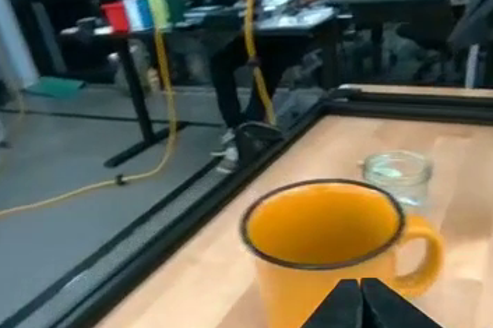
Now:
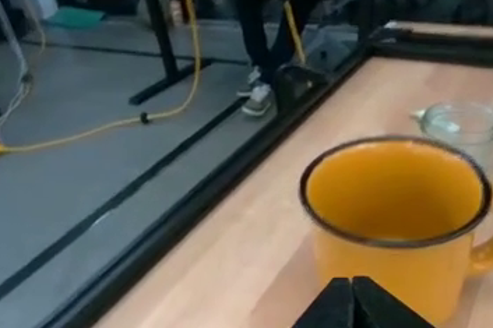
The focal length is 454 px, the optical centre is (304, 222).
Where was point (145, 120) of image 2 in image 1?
[121, 182]
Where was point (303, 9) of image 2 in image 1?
[274, 74]
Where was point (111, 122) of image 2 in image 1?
[86, 184]
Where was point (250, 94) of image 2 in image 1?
[224, 153]
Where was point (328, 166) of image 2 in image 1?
[266, 206]
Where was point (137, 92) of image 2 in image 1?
[113, 155]
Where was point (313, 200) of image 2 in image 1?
[253, 236]
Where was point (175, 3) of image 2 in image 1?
[152, 71]
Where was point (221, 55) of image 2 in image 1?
[196, 118]
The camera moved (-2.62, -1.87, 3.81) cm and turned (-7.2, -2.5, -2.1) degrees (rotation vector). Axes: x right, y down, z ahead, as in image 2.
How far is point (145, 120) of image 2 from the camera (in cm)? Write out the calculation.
Same point in image 1: (121, 182)
Lens distortion: small
Without the rotation = (121, 182) rotated by (7.2, 2.5, 2.1) degrees = (143, 118)
Disparity in x = 143 - 145 = -2 px, too small to triangulate
Depth by eye ≈ 268.3 cm
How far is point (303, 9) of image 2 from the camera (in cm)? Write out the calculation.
Same point in image 1: (274, 74)
Lens distortion: small
Without the rotation = (274, 74) rotated by (7.2, 2.5, 2.1) degrees = (300, 7)
Disparity in x = 300 - 303 = -3 px, too small to triangulate
Depth by eye ≈ 234.3 cm
